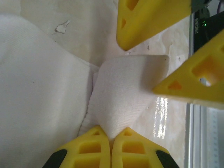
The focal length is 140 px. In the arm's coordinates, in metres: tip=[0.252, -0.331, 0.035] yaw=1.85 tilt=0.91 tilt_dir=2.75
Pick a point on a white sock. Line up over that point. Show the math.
White sock: pixel (122, 94)
Going straight down, the gripper lands at: (93, 132)
Error right in the image ≈ -0.005 m (measured parallel to the ground, though from here the point appears right of the landing spot)
Error up in the image ≈ 0.024 m
Image right, in the arm's axes = (cos(yaw), sin(yaw)) = (cos(1.85), sin(1.85)) = (-0.276, 0.961)
Image up, in the arm's axes = (-sin(yaw), cos(yaw)) = (-0.961, -0.276)
Move = error right × image right + error up × image up = -0.005 × (-0.276, 0.961) + 0.024 × (-0.961, -0.276) = (-0.022, -0.011) m
Goal = tip + move = (0.252, -0.331) + (-0.022, -0.011) = (0.230, -0.342) m
Length of the move = √((-0.022)² + (-0.011)²) = 0.025 m
Lined up already (within 0.02 m)? 0.025 ≥ 0.02, so no
